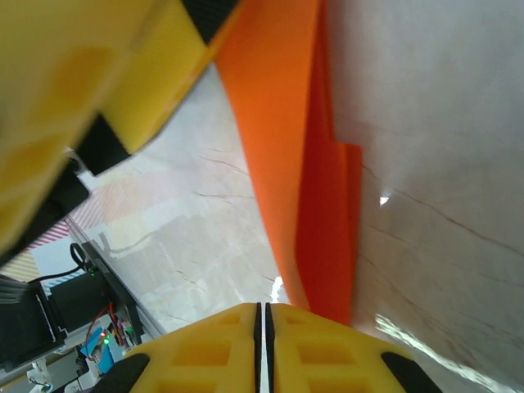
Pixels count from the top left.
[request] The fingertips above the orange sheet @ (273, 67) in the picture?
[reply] No.
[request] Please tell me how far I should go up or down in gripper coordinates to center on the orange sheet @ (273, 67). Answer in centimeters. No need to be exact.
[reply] Up: 7 cm.
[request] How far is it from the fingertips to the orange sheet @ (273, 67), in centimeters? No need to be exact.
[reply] Approximately 7 cm.
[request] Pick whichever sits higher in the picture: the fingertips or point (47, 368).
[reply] The fingertips.
